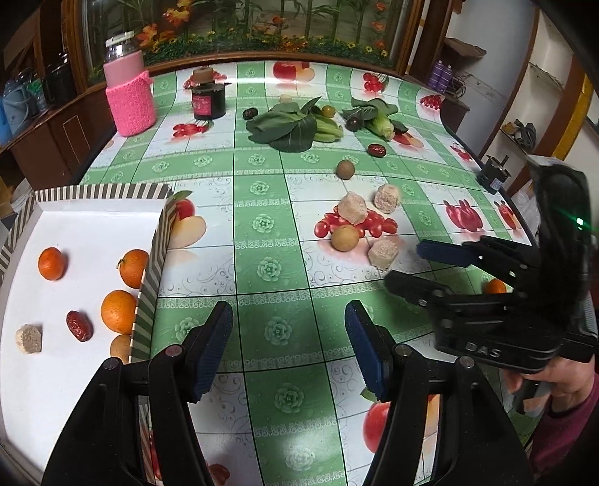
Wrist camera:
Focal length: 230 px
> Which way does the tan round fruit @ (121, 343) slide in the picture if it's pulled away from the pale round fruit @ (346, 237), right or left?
left
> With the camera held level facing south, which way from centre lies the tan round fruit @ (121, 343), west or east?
east
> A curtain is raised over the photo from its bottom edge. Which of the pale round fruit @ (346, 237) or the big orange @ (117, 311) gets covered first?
the big orange
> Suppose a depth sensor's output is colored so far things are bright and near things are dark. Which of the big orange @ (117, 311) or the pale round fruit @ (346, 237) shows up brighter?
the pale round fruit
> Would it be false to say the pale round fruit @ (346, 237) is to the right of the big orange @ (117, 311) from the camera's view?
no
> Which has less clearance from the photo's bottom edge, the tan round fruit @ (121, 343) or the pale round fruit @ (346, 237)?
the tan round fruit
